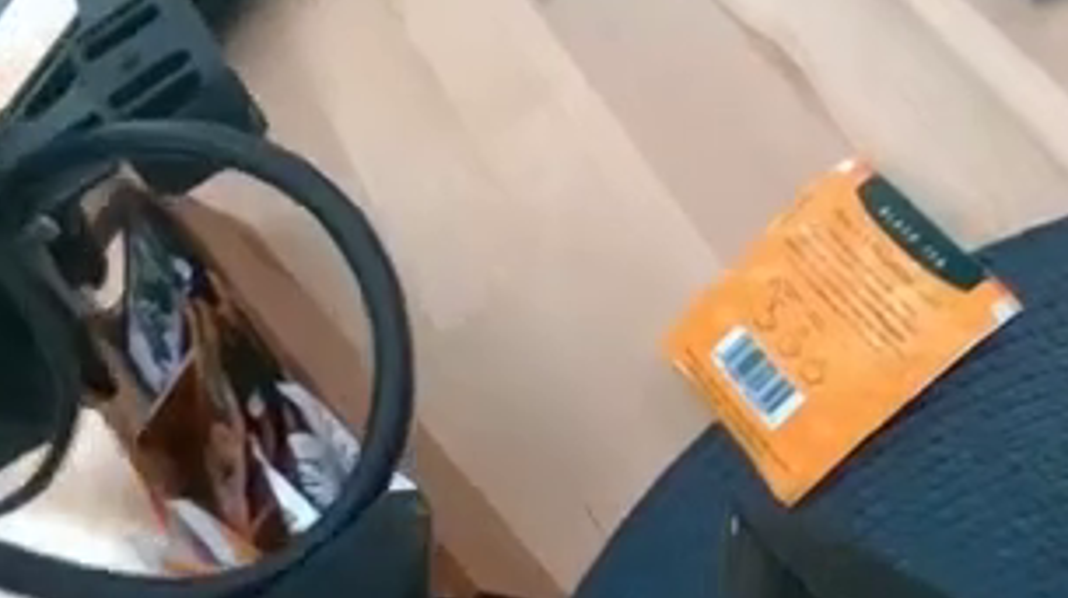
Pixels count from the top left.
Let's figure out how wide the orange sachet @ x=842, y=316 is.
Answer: around 7.4 centimeters
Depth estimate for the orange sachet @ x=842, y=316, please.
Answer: around 29.6 centimeters
